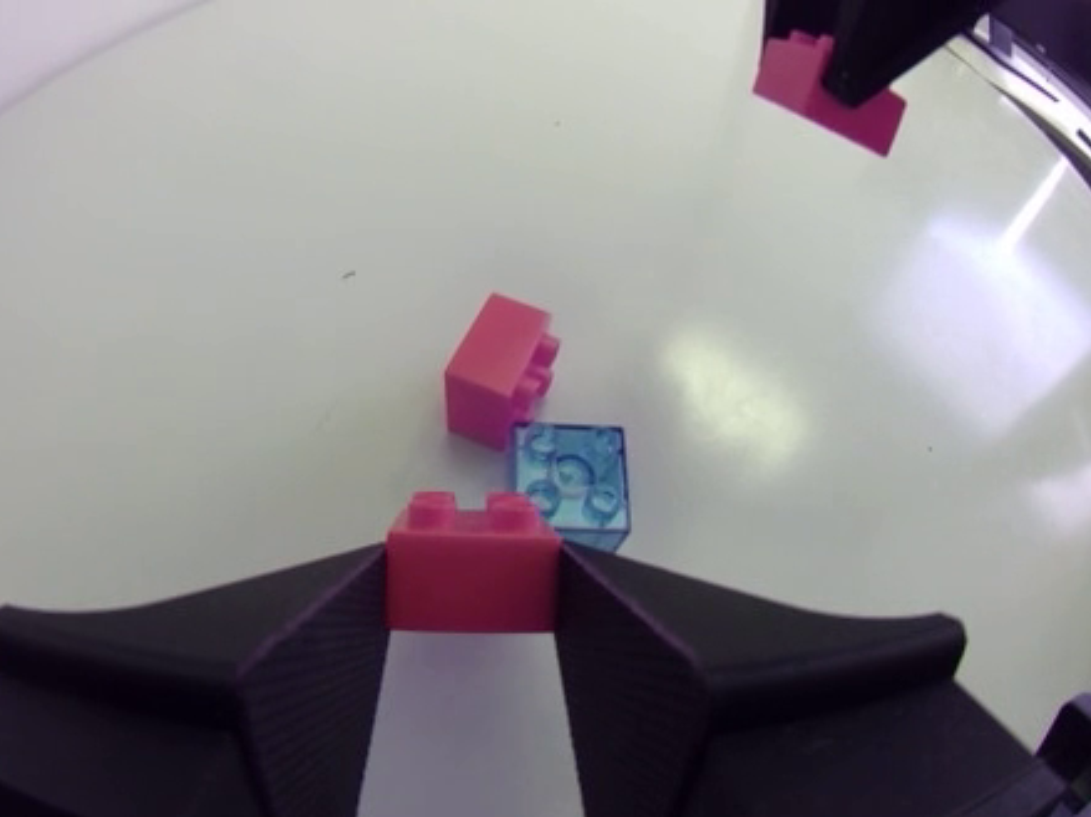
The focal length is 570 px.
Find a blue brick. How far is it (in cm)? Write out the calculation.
Location: (570, 458)
Endpoints: (510, 486), (627, 486)
Span in pixels = 627 − 510 = 117 px
Actual span ≈ 3.1 cm
Distance = focal length × actual span ÷ span in pixels = 570 × 3.1 ÷ 117 = 15.1 cm
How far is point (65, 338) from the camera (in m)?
0.197
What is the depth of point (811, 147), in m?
0.274
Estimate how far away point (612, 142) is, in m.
0.259
